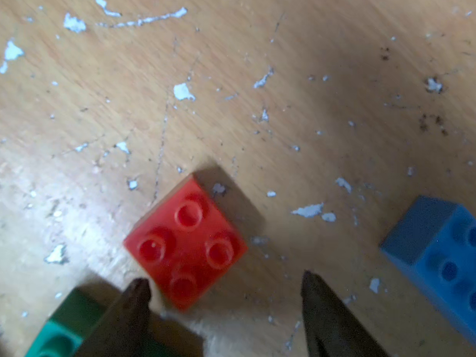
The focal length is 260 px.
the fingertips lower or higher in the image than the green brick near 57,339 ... higher
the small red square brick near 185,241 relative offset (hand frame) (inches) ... 0.5 to the left, 0.7 up, 0.2 forward
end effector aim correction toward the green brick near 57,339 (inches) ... 2.1 to the left, 0.2 down
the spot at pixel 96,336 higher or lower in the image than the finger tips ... lower
